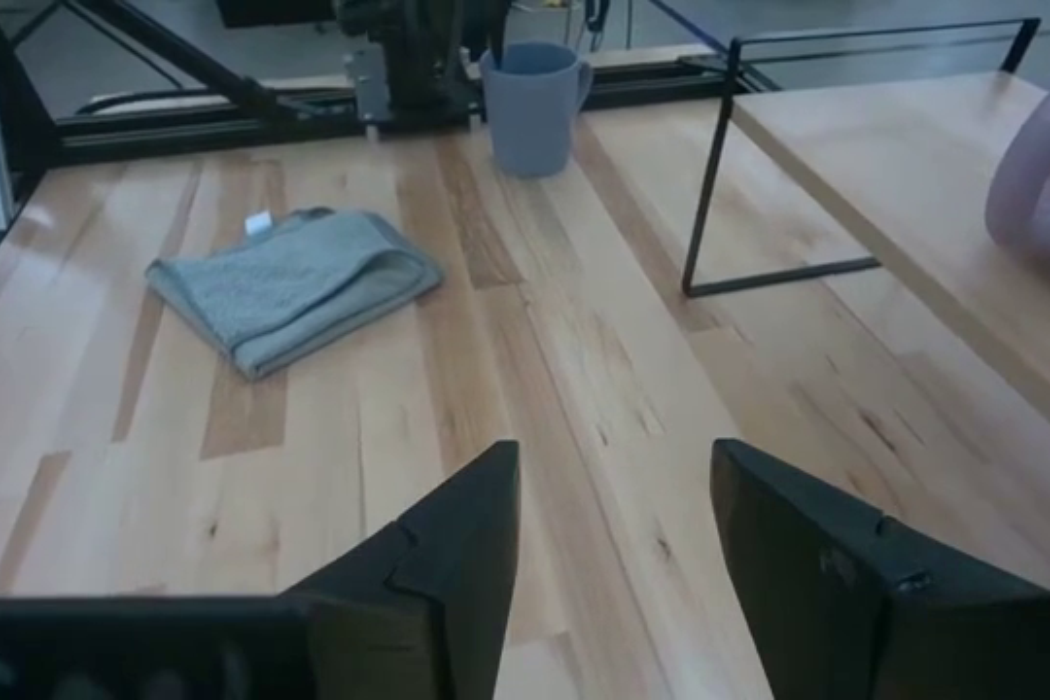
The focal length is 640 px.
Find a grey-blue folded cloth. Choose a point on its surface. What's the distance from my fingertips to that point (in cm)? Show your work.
Where the fingertips would meet: at (616, 460), depth ≈ 10.9 cm
Grey-blue folded cloth: at (292, 282), depth ≈ 45.8 cm
Ahead = object depth - fingertip depth = 45.8 - 10.9 = 34.9 cm
Right of the fingertips ≈ -20.1 cm
Down from the fingertips ≈ -6.9 cm
Total distance = √(ahead² + right² + down²) = √(34.9² + (-20.1)² + (-6.9)²) = 40.9 cm
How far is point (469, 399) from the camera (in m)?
0.40
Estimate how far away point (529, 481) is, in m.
0.35
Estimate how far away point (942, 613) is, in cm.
5.1
